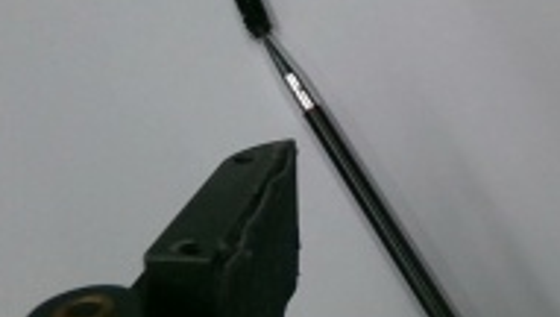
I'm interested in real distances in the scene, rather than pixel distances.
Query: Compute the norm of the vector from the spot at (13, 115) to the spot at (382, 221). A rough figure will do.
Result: ~5 inches
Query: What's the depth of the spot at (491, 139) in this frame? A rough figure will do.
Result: ~7 inches
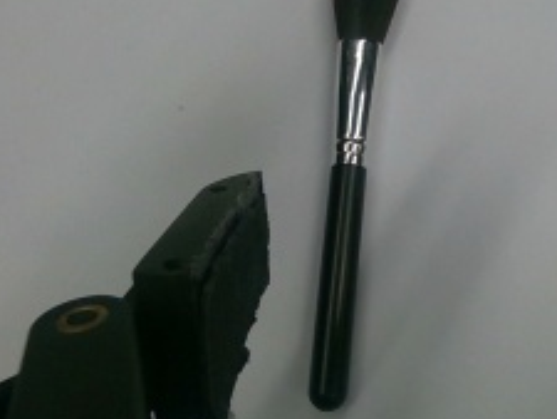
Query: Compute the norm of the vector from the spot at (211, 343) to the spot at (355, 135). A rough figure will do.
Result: ~5 inches
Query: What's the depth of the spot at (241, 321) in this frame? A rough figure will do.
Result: ~4 inches
